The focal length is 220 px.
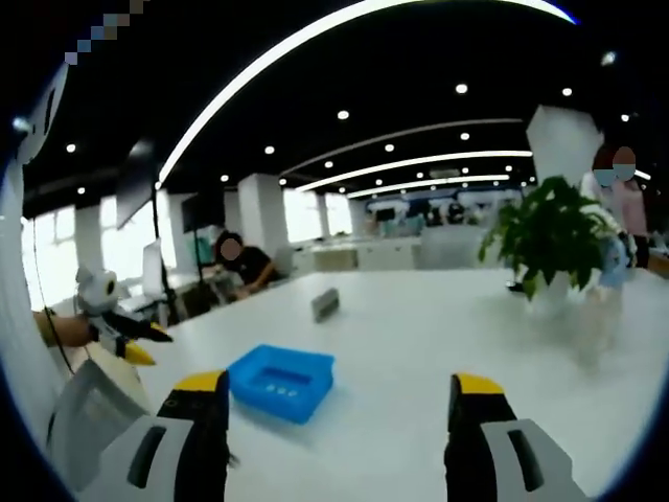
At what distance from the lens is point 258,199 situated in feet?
12.327

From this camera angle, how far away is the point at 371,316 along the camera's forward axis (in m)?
0.624

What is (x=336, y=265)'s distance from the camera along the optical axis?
3.591 m

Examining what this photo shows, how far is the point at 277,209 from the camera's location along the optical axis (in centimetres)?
415.6

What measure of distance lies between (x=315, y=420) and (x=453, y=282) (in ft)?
2.445

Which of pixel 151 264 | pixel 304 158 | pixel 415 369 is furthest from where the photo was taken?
pixel 304 158

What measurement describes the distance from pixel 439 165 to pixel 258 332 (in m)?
5.245

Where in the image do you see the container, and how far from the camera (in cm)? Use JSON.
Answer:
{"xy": [252, 392], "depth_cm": 28.4}

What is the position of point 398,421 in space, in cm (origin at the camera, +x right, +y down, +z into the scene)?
(8.2, 21.0, 23.8)

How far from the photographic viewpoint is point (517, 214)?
1.290 ft

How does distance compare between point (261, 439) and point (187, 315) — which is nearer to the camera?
point (261, 439)

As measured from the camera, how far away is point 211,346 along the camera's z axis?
1.686 ft

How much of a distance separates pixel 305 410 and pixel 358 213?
5.480 meters

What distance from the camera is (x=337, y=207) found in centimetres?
535.1

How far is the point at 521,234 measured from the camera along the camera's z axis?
36.9cm

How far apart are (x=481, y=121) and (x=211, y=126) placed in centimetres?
411.0

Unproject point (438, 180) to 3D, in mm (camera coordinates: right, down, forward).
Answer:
(2325, -1982, 4477)

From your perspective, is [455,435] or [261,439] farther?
[261,439]
